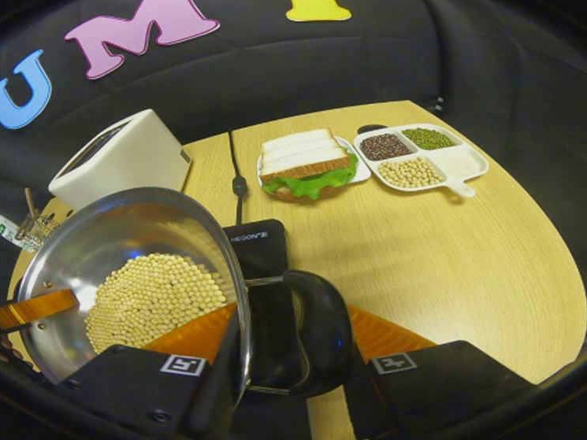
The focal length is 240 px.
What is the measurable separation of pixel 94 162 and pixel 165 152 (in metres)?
0.146

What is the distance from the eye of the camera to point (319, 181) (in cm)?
26.9

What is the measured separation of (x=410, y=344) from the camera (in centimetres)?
7.9

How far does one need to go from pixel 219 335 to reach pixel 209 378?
3.7 cm

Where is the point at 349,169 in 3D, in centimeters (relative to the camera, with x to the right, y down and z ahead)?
(6.5, -6.7, 26.9)

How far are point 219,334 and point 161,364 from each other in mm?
41

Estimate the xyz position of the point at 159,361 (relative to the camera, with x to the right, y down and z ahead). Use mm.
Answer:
(-48, 57, 59)

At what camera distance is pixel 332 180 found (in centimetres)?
26.7

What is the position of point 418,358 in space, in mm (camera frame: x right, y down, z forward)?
(46, 56, 61)

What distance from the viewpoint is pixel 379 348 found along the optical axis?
0.262 ft

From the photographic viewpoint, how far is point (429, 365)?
0.179 feet

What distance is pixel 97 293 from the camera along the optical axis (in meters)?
0.181

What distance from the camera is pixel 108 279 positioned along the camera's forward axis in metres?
0.192

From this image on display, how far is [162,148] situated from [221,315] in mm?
315

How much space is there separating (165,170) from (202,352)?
1.038ft

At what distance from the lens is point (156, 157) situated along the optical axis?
0.293m

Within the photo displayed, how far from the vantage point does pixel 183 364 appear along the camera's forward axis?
61mm
